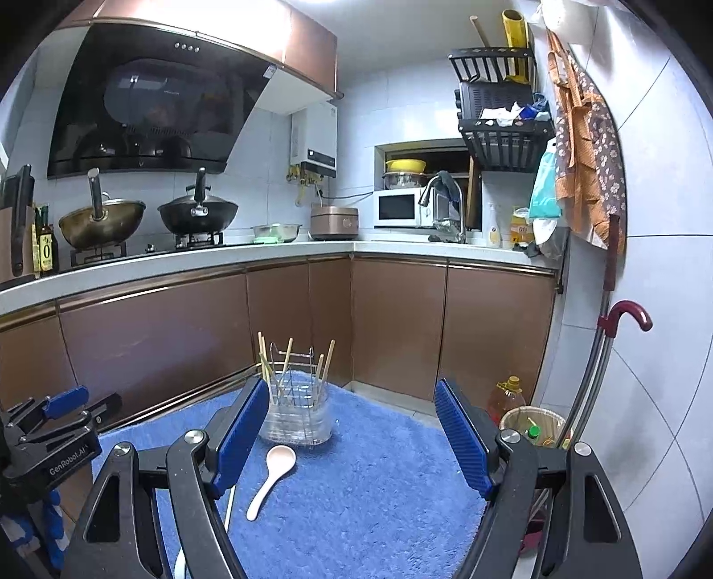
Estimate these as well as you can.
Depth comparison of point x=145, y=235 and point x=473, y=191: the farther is point x=473, y=191.
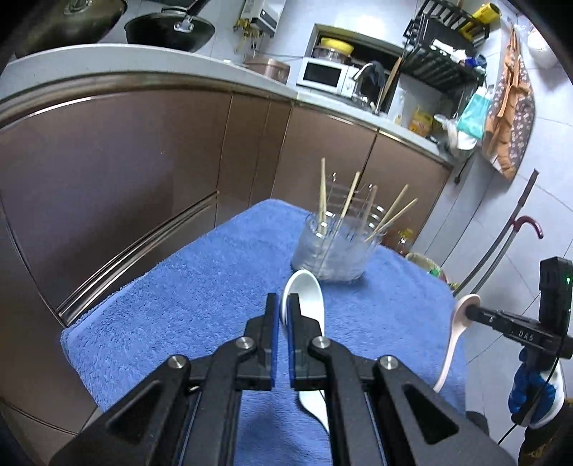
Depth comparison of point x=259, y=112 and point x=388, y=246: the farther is point x=388, y=246.
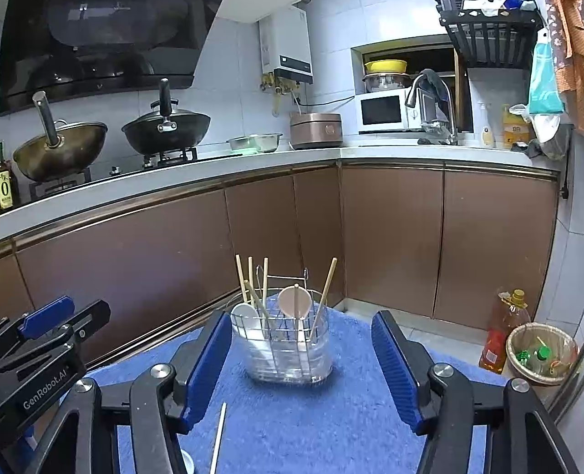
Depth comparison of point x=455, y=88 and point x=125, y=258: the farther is point x=455, y=88.
